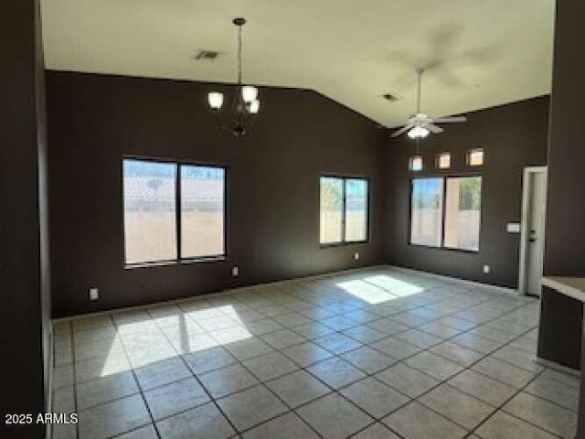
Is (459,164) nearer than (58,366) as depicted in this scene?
No

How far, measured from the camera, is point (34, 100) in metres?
1.96

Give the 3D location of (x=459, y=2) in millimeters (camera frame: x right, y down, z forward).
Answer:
(1615, -2101, 3316)

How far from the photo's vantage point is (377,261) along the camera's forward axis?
25.4ft

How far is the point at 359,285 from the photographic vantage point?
20.2ft

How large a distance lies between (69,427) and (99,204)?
284 centimetres

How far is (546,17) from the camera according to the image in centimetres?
348

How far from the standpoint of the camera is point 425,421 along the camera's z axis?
7.84ft

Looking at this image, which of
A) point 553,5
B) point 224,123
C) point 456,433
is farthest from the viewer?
point 224,123

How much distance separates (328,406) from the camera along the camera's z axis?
2.55 meters

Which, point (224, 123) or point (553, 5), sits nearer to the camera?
point (553, 5)

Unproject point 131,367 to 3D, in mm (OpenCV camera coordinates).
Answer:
(-1474, 1349, 3131)

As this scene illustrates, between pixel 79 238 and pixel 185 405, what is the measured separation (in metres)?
2.84

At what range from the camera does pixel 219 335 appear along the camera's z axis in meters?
3.87

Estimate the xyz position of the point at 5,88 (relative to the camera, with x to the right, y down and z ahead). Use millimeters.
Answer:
(-1572, -717, 1873)

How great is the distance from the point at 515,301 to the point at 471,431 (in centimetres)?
371

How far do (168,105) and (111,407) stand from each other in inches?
152

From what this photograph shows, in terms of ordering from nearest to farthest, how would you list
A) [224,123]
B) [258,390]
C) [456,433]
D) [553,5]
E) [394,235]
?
1. [456,433]
2. [258,390]
3. [553,5]
4. [224,123]
5. [394,235]

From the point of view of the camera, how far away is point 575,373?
119 inches

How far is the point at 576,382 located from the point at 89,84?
6.02m

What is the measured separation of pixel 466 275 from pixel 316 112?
412 cm

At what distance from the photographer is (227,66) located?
15.4 feet

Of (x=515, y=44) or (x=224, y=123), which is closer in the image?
(x=515, y=44)
